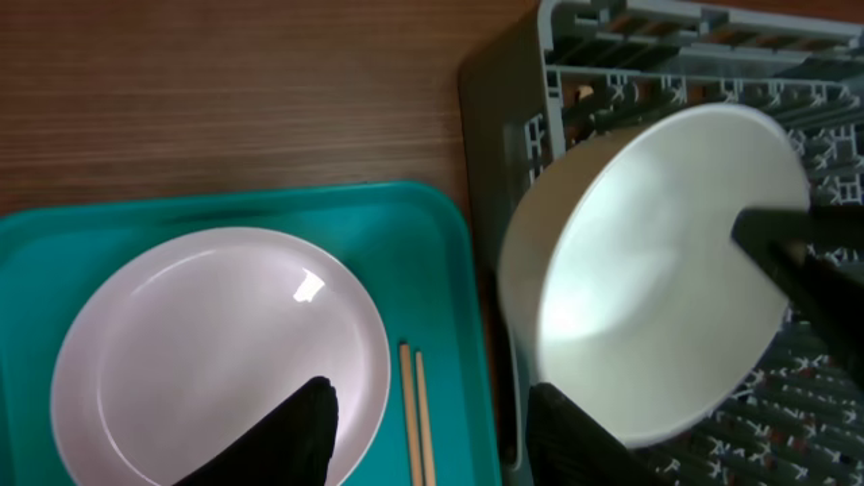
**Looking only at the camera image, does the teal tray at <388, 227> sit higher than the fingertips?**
Yes

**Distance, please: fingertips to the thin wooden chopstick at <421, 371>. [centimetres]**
Approx. 23.2cm

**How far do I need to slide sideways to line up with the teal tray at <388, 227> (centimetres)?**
3.2cm to the left

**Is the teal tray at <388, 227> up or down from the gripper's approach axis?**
Down

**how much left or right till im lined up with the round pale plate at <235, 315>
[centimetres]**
12.5cm to the left

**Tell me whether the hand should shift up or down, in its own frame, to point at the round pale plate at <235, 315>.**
Down

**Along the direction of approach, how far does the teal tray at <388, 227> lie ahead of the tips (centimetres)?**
Approx. 22.1cm

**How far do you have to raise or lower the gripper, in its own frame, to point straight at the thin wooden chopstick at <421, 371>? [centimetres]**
15.2cm down

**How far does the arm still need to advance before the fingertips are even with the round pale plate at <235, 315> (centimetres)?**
Approx. 15.8cm

